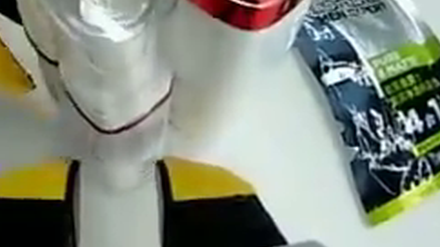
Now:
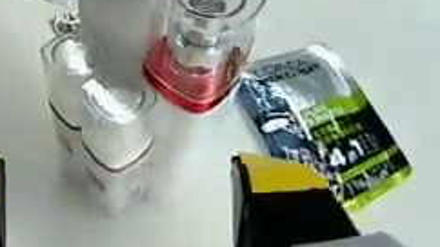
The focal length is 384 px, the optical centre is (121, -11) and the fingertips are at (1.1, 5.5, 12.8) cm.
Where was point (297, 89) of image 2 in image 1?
[363, 32]
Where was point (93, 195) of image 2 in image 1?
[94, 162]
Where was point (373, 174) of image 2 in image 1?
out of view
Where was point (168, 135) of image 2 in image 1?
[198, 72]
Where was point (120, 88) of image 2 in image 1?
out of view
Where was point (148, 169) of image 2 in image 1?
[166, 127]
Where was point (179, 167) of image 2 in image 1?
[219, 119]
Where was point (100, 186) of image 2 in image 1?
[97, 151]
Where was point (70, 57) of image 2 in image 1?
out of view
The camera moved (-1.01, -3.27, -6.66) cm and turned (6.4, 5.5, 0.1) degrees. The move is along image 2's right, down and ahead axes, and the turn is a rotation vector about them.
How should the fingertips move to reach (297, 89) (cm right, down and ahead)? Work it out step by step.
In image 1: (363, 32)
Lens distortion: too large to triangulate
Depth by eye ≈ 29.5 cm
Right of the camera ≈ 15.0 cm
Down from the camera ≈ 8.6 cm
Offset = (right, down, depth) − fingertips = (15.0, 8.6, 29.5) − (1.1, 5.5, 12.8) = (13.9, 3.1, 16.7) cm
Between the fingers? no
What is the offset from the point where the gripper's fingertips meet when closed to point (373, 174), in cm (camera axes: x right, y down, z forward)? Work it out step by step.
In image 1: out of view, so can't triangulate
Depth by eye ≈ 22.5 cm
Right of the camera ≈ 19.6 cm
Down from the camera ≈ 14.4 cm
Offset = (right, down, depth) − fingertips = (19.6, 14.4, 22.5) − (1.1, 5.5, 12.8) = (18.5, 8.9, 9.7) cm
Between the fingers? no
